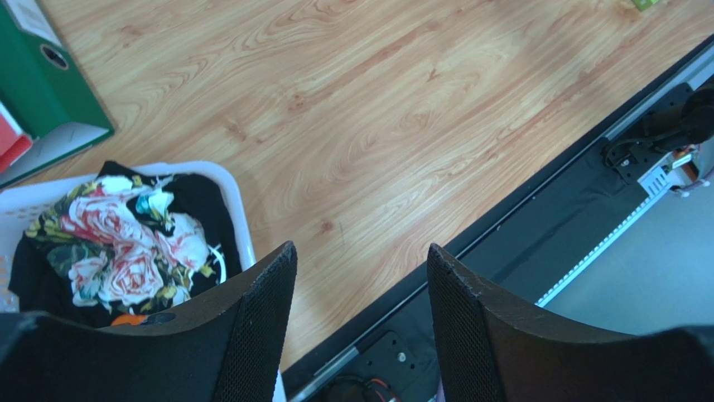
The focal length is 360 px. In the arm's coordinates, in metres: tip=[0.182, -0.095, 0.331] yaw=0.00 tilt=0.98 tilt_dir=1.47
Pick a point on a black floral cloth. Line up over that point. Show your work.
Black floral cloth: pixel (127, 249)
Going straight down, the gripper lands at: (323, 243)
Offset right in the picture ≈ -0.191 m
Offset up in the picture ≈ -0.006 m
Picture right, in the arm's axes = (cos(yaw), sin(yaw)) = (cos(0.00), sin(0.00)) = (1.000, 0.000)
Picture up, in the arm's axes = (-sin(yaw), cos(yaw)) = (0.000, 1.000)
Move = offset right × picture right + offset up × picture up = -0.191 × (1.000, 0.000) + (-0.006) × (0.000, 1.000) = (-0.191, -0.006) m
Goal = tip + move = (0.182, -0.095) + (-0.191, -0.006) = (-0.009, -0.101) m
Length of the move = √((-0.191)² + (-0.006)²) = 0.191 m
Lined up before moving (within 0.02 m)? 0.191 ≥ 0.02, so no
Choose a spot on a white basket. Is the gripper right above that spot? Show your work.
White basket: pixel (25, 200)
Going straight down, the gripper lands at: (323, 243)
Offset right in the picture ≈ -0.277 m
Offset up in the picture ≈ 0.038 m
Picture right, in the arm's axes = (cos(yaw), sin(yaw)) = (cos(0.00), sin(0.00)) = (1.000, 0.000)
Picture up, in the arm's axes = (-sin(yaw), cos(yaw)) = (0.000, 1.000)
Move = offset right × picture right + offset up × picture up = -0.277 × (1.000, 0.000) + 0.038 × (0.000, 1.000) = (-0.277, 0.038) m
Goal = tip + move = (0.182, -0.095) + (-0.277, 0.038) = (-0.095, -0.057) m
Length of the move = √((-0.277)² + 0.038²) = 0.280 m
Lined up (within 0.02 m)? 0.280 ≥ 0.02, so no
